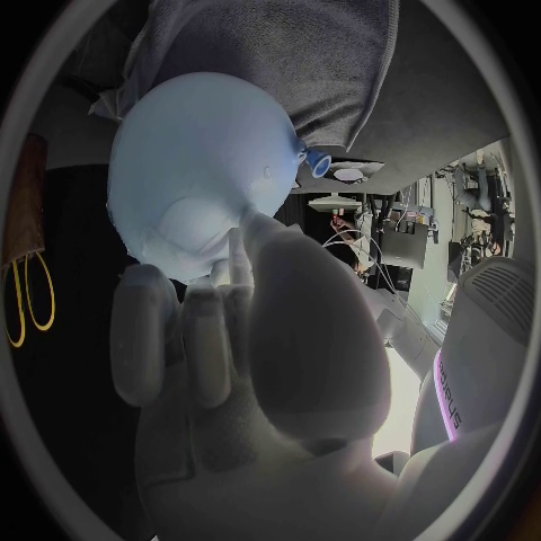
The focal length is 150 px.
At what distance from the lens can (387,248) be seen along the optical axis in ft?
3.42

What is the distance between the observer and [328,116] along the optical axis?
0.15 metres

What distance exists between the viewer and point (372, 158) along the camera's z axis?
24.3 centimetres

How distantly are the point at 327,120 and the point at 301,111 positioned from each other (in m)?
0.04

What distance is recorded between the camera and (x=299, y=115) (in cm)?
15.2

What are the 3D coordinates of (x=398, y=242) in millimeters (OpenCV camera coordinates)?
(1121, -183, 988)

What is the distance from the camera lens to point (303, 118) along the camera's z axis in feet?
0.52

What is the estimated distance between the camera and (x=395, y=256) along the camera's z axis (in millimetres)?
1009

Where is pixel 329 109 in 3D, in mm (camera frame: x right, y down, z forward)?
(76, -155, 134)

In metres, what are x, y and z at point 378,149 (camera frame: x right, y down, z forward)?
(0.211, -0.182, 0.204)

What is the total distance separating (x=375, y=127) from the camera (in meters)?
0.15

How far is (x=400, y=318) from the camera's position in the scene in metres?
0.30

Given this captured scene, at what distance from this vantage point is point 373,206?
62.8cm
